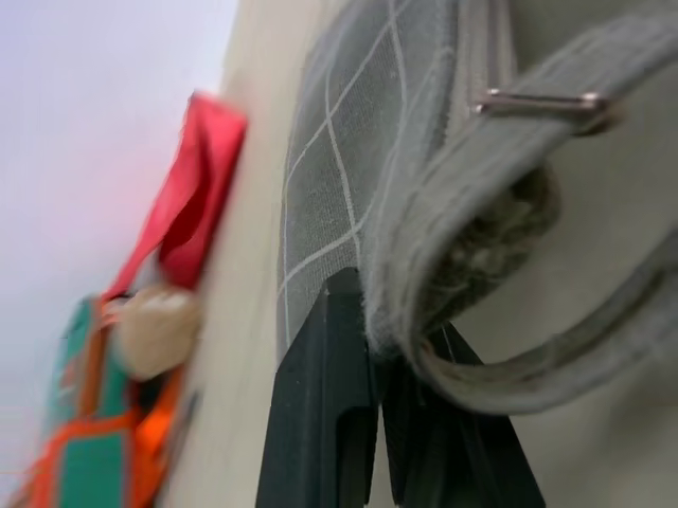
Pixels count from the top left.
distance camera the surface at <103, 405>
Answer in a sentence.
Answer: The range from the camera to the surface at <103, 405> is 33.3 centimeters.
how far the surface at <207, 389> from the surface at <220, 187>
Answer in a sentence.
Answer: The 3D distance between the surface at <207, 389> and the surface at <220, 187> comes to 17.2 centimeters.
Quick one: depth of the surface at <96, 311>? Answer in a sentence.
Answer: The distance between the lens and the surface at <96, 311> is 37.1 centimeters.
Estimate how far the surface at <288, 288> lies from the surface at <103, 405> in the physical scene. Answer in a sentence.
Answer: A straight line from the surface at <103, 405> to the surface at <288, 288> would be 29.4 centimeters long.
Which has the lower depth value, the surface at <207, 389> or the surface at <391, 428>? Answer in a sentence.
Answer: From the camera's viewpoint, the closer of the surface at <207, 389> and the surface at <391, 428> is the surface at <391, 428>.
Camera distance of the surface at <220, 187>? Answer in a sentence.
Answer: Seen from the camera, the surface at <220, 187> lies at a depth of 36.9 centimeters.
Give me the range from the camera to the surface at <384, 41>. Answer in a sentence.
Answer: From where the picture was taken, the surface at <384, 41> is about 11.6 centimeters away.
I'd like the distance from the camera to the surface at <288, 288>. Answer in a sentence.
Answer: Along the camera's viewing axis, the surface at <288, 288> is 12.1 centimeters out.
